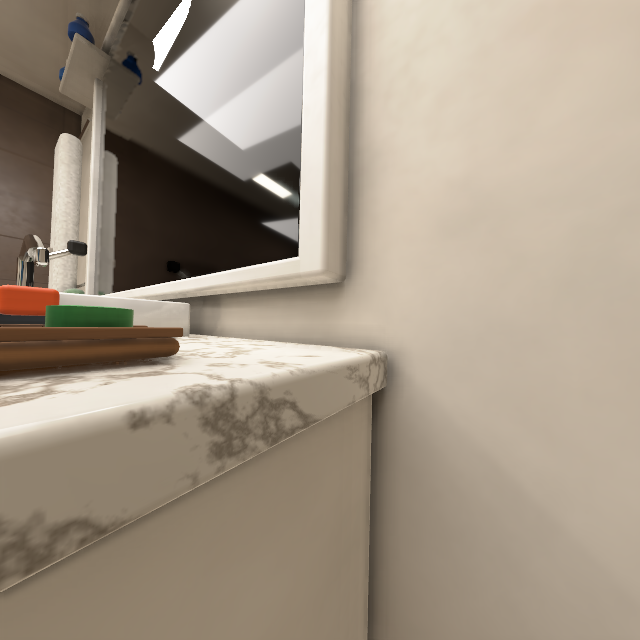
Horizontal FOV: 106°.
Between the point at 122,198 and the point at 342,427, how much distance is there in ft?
4.594

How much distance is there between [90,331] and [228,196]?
0.507 meters

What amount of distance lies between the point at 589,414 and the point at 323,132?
0.511m

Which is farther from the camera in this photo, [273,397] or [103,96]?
[103,96]

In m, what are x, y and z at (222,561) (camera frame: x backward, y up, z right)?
(-0.173, -0.175, -0.071)

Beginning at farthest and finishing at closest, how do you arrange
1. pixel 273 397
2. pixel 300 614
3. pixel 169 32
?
pixel 169 32 → pixel 300 614 → pixel 273 397

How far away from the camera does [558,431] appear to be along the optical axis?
0.266m

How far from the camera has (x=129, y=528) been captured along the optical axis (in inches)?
5.05

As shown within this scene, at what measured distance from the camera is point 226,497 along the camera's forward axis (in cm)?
17.5

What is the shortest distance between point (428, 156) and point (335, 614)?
63.4 centimetres

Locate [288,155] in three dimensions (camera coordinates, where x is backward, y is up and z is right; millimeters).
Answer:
(-467, 323, -62)

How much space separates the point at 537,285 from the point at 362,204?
0.280 meters

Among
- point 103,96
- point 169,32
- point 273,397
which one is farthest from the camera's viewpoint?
point 103,96

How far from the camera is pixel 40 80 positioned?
166.4 cm

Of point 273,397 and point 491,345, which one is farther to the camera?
point 491,345

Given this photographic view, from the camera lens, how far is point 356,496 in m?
0.343

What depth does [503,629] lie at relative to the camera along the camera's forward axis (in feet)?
0.948

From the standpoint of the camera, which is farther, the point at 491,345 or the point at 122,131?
the point at 122,131

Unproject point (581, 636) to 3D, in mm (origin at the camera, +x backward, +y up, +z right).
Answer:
(-252, -335, 276)

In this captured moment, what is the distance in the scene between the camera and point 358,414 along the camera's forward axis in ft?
1.136

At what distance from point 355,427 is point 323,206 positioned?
0.342m

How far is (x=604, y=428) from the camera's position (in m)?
0.246

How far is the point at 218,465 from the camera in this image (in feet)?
0.486
